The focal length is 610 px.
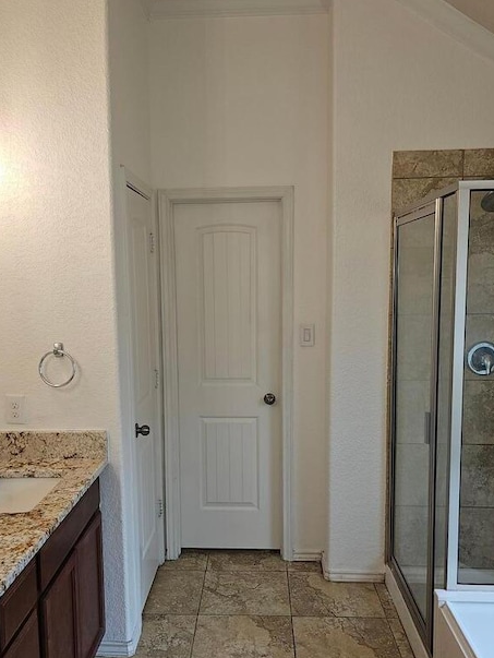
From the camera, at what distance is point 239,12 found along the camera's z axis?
10.5 ft

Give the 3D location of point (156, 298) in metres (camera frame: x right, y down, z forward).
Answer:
(-0.49, -0.16, 3.28)

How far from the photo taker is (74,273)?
239cm

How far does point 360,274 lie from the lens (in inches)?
122

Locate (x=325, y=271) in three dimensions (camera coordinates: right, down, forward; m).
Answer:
(0.41, -0.30, 3.27)

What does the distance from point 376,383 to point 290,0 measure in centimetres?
199

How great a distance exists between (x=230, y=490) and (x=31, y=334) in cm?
161

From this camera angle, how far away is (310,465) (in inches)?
132

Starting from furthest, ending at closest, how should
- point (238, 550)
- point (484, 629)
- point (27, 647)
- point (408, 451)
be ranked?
1. point (238, 550)
2. point (408, 451)
3. point (484, 629)
4. point (27, 647)

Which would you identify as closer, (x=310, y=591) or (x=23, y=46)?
(x=23, y=46)

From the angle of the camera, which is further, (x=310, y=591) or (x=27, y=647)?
(x=310, y=591)

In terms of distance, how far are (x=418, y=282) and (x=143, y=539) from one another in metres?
1.75

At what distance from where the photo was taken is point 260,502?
3.49m

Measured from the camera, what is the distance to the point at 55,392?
95.7 inches

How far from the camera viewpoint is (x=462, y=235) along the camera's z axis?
7.17ft

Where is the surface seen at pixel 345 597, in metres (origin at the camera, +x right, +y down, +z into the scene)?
(0.49, 1.35, 3.02)

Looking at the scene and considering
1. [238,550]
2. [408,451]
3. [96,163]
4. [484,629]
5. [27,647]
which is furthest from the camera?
[238,550]

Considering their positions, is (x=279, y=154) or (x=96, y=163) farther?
(x=279, y=154)

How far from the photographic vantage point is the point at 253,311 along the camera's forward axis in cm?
340

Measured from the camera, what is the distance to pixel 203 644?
2.60 metres

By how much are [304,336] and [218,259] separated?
2.10 ft

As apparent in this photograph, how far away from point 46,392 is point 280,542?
5.82 ft

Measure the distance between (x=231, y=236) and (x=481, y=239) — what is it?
149cm
